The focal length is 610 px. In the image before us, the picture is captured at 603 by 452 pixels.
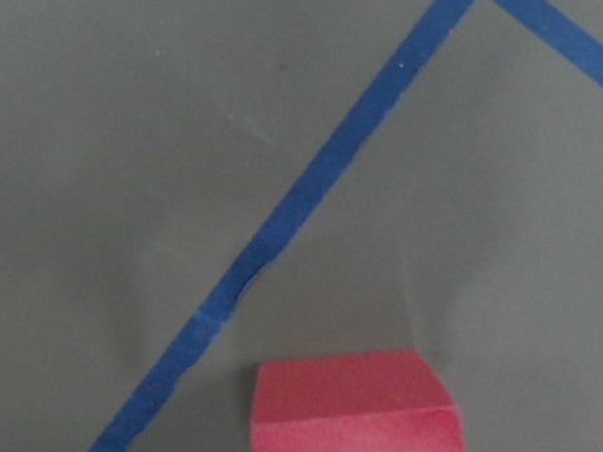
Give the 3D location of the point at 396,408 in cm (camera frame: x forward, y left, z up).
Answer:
(14.5, -2.2, -4.3)

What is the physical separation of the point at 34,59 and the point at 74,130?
25mm

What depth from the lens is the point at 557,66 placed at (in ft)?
0.619

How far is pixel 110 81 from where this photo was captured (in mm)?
186

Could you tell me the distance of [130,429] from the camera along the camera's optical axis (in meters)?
0.195

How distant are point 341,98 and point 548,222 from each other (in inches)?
2.98

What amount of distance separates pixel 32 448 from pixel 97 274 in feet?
0.199

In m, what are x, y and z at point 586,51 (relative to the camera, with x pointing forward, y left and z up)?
(0.188, -0.088, 0.054)

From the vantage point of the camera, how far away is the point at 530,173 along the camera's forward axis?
191 millimetres

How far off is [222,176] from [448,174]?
0.071 m

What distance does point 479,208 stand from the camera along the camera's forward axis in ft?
0.630

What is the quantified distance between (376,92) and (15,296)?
0.427ft

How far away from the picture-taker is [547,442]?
7.83 inches

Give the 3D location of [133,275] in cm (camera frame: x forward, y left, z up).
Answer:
(19.1, 5.3, -1.6)

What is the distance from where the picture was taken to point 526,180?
19.2cm

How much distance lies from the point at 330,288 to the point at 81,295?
0.258 feet

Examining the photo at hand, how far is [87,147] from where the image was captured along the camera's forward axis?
187 mm

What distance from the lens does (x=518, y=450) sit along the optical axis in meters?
0.199

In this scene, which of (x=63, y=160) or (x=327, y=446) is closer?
(x=327, y=446)

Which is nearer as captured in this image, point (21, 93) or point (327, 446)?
point (327, 446)
